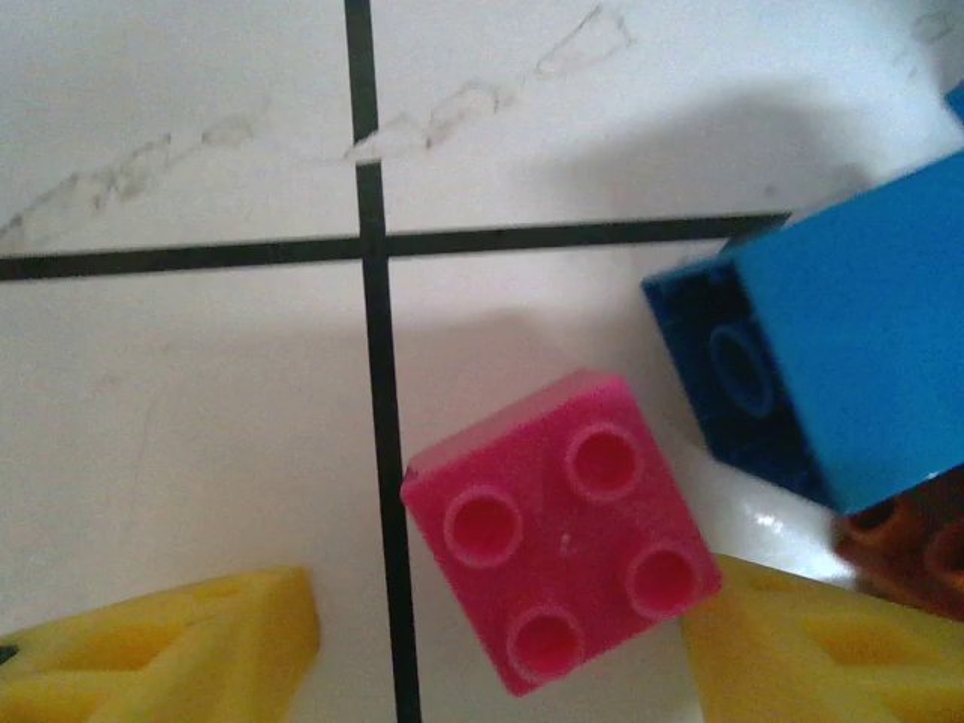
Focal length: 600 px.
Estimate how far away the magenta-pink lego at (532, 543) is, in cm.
7.3
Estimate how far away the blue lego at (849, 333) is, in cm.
6.6
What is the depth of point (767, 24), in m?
0.09
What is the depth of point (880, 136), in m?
0.10
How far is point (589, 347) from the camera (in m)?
0.09
